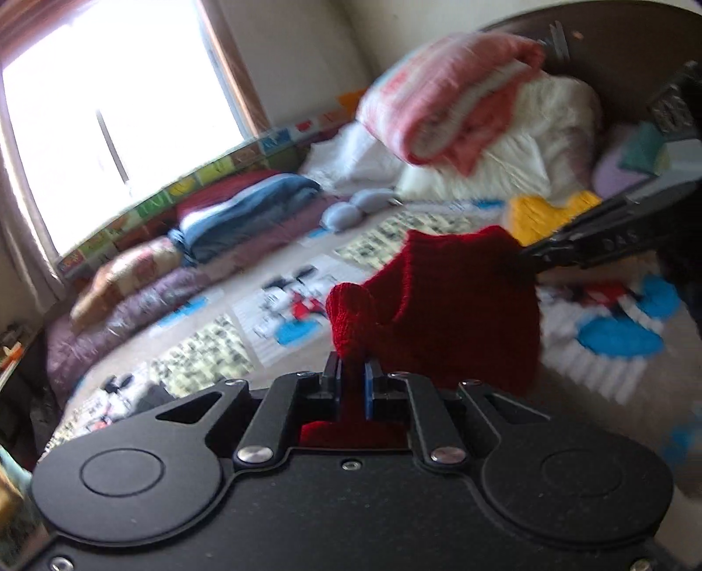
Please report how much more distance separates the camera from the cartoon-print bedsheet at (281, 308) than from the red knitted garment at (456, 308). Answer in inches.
The gap is 23.3 inches.
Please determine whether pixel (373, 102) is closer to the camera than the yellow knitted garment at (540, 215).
No.
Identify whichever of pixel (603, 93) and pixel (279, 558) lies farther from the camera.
Pixel (603, 93).
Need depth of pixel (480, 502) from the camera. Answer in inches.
It's about 1.9 inches away.
